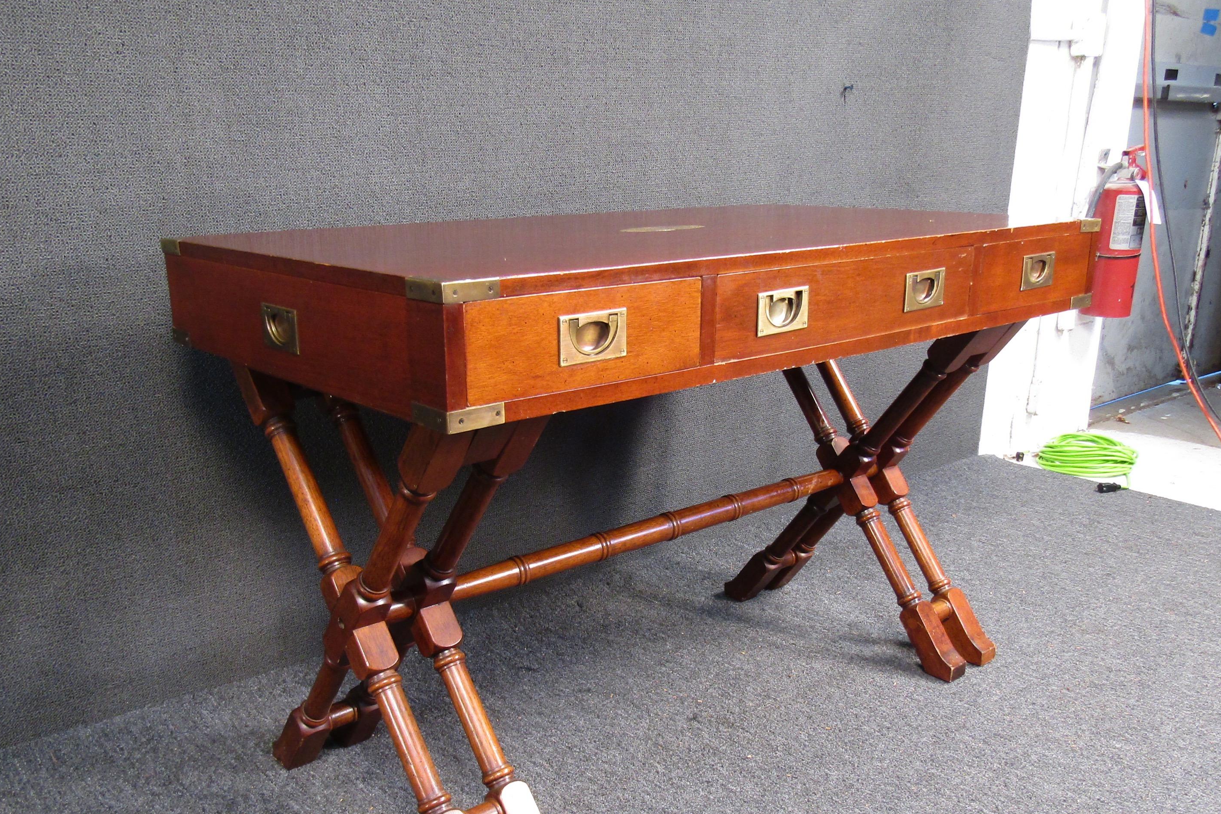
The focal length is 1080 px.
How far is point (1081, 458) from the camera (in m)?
3.162
